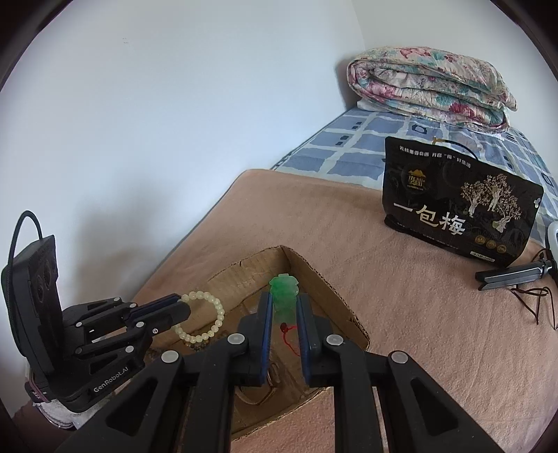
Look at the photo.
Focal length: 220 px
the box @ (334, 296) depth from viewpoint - 8.1 inches
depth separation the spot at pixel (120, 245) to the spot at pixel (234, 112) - 4.0 inches
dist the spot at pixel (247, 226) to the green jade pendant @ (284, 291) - 11.5 inches
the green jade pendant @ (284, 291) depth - 4.9 inches
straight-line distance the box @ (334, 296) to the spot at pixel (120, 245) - 15.1 inches
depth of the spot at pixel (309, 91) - 23.5 inches
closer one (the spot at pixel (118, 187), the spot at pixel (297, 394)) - the spot at pixel (297, 394)
